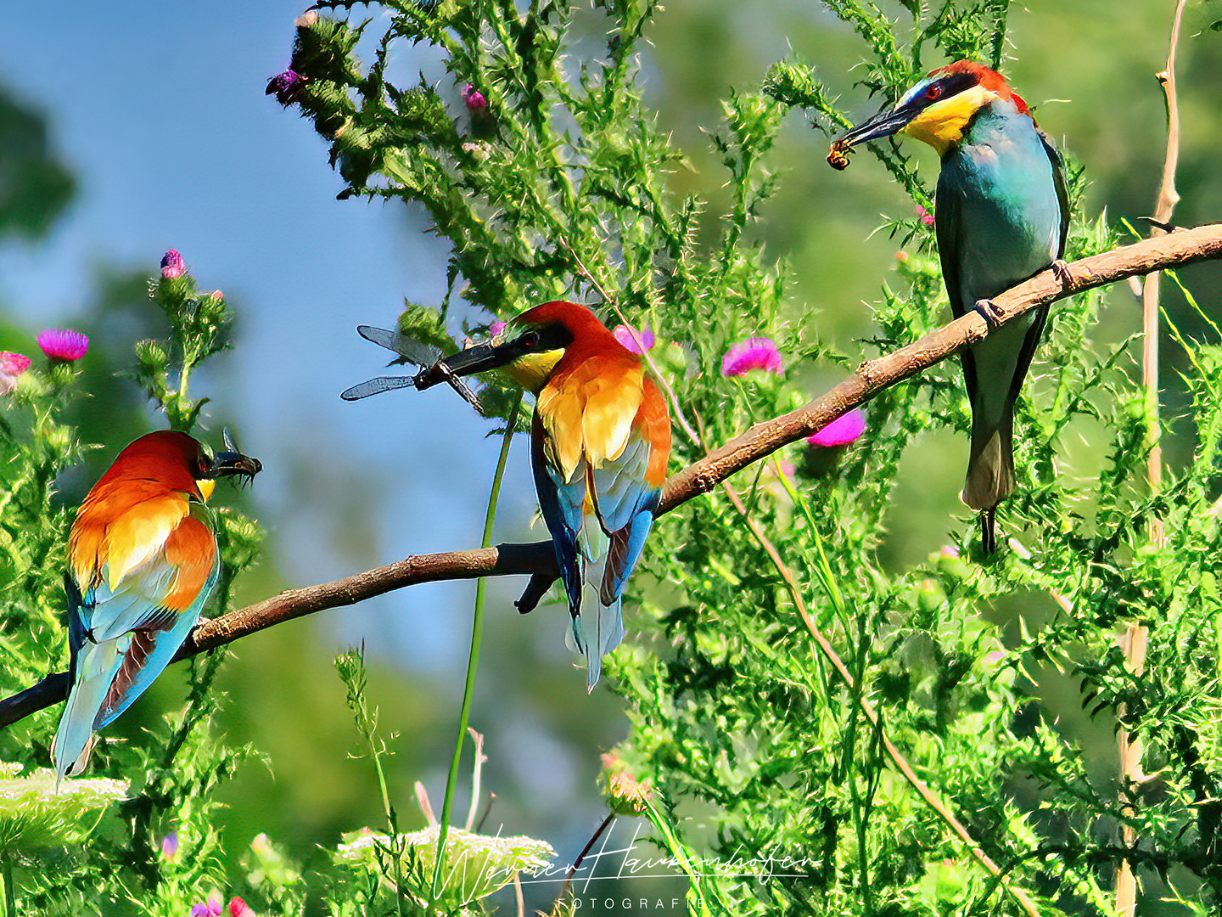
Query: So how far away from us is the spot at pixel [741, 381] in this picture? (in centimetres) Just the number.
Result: 84.2
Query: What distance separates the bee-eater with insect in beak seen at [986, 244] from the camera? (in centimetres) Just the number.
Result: 78.5
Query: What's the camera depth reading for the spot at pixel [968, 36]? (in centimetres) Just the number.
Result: 81.5
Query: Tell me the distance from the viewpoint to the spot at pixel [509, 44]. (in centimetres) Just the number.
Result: 85.3
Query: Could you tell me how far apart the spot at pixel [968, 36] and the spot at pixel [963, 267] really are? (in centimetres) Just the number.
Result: 11.2
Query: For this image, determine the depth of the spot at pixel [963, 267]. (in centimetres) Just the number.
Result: 80.0
